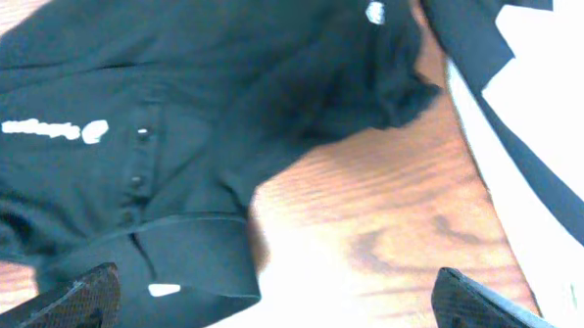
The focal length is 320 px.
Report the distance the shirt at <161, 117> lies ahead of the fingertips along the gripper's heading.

22.7 centimeters.

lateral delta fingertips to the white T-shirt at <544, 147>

21.4 centimeters to the right.

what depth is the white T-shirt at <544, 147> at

25.3 centimeters.

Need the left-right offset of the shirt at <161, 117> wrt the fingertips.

11.2 centimeters to the left.

